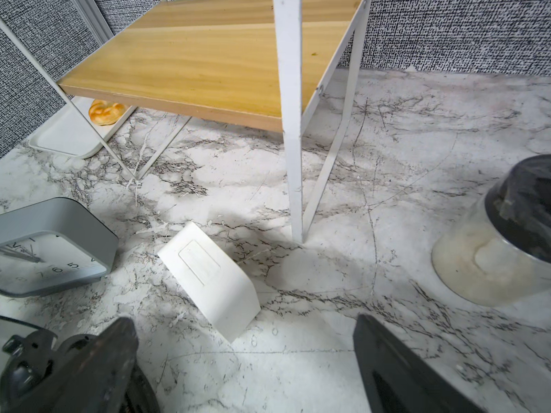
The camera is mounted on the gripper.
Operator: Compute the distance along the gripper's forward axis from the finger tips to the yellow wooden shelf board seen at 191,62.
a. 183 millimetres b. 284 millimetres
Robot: a.
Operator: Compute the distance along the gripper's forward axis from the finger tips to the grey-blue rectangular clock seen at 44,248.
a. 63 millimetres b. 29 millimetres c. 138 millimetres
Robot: c.
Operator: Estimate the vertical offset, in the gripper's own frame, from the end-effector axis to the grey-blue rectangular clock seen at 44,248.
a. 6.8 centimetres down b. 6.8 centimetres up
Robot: a.
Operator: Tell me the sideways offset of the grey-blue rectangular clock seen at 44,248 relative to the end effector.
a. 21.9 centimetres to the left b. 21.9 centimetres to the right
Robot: a.
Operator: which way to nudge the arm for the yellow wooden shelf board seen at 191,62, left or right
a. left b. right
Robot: a.
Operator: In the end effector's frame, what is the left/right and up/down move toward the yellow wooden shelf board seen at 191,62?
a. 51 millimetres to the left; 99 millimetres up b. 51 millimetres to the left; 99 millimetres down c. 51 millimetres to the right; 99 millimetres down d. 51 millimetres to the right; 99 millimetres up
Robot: a.
